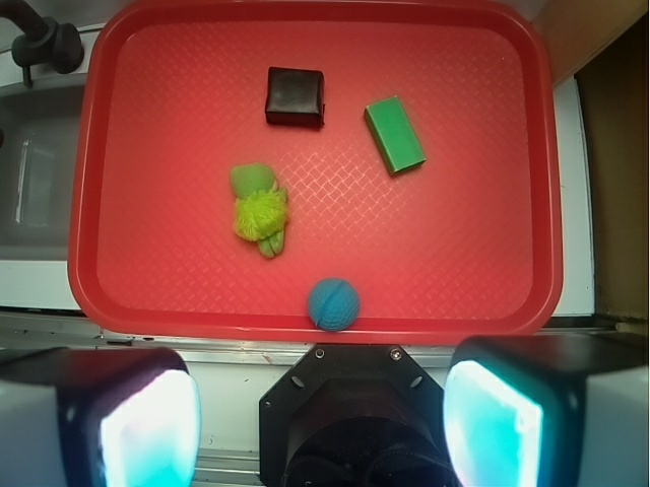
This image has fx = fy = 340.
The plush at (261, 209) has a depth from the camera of 25.2 cm.
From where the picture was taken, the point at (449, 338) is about 25.6 cm away.
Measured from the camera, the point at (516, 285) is 27.3 cm away.
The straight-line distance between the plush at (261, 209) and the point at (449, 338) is 17.5 cm.
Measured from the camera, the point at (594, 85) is 26.9 cm away.
